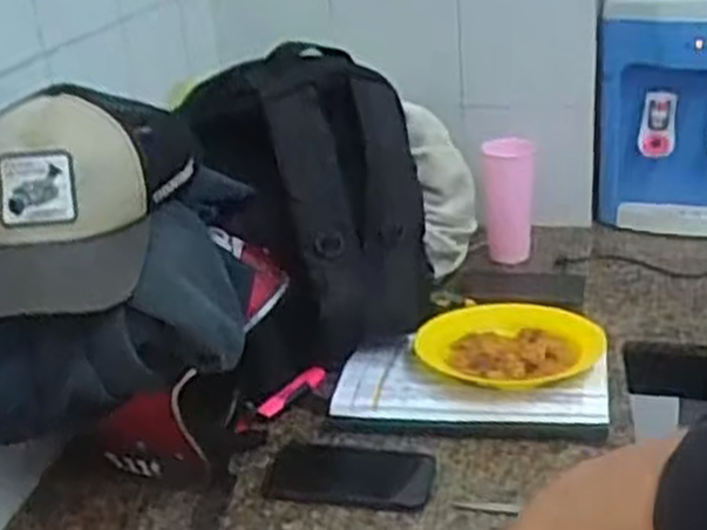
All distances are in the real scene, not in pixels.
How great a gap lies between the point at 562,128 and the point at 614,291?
0.37 m

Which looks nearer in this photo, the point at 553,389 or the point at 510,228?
the point at 553,389

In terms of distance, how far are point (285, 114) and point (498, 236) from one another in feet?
1.47

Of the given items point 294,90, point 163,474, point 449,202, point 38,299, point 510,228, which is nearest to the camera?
point 38,299

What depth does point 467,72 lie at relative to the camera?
140.9 cm

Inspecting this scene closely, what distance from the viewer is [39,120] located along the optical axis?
0.80 metres

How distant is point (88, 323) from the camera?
2.476 ft

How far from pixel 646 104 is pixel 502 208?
25.3 cm

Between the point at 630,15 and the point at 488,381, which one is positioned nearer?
the point at 488,381

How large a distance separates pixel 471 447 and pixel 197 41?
0.82 metres

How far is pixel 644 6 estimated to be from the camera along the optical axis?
1.26 meters

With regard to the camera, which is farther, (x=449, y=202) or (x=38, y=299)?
(x=449, y=202)

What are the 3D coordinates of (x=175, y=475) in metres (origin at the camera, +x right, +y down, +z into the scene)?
(-0.173, 0.205, 0.908)

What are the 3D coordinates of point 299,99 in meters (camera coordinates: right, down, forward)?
(-0.062, -0.191, 1.072)

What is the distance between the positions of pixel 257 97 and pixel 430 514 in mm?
493

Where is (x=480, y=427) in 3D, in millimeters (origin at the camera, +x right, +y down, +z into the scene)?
(133, 170, 967)

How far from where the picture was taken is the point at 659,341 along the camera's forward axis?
3.591 ft

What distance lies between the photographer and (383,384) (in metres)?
1.04

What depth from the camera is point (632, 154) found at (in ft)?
4.64

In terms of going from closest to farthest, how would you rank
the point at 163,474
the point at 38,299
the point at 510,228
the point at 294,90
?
the point at 38,299 < the point at 163,474 < the point at 294,90 < the point at 510,228

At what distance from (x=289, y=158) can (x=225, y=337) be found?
292 mm

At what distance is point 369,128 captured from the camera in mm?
1120

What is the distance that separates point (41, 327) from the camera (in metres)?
0.75
